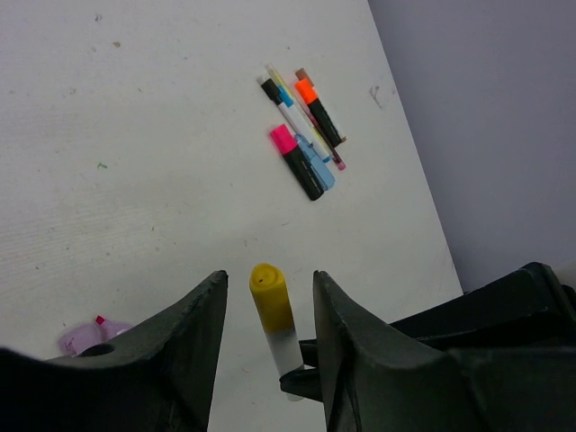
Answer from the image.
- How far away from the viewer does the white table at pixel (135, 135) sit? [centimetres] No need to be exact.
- Estimated at 33 cm.
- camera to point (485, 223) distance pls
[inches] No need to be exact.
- Estimated at 27 in.
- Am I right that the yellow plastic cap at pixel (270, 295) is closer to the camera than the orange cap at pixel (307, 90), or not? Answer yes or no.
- yes
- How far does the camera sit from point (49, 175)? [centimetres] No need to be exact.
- 27 cm from the camera.
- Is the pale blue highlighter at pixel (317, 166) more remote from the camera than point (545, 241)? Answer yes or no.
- no
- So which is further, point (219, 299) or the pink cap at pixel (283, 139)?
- I'd go with the pink cap at pixel (283, 139).
